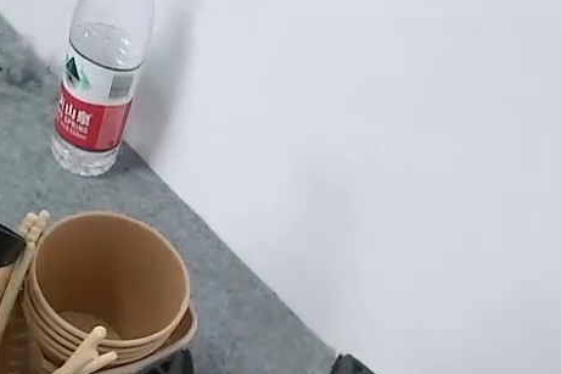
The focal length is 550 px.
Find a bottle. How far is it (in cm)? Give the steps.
Location: (97, 83)
Edges: (65, 63), (138, 82)
Apparent size = sqrt((138 - 65)^2 + (82 - 63)^2) = 75 px
Actual size: about 6.0 cm
Distance = focal length * actual size / apparent size = 550 * 6.0 / 75 = 44.0 cm
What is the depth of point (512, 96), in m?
0.351
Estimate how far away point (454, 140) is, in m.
0.384
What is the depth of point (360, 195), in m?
0.445
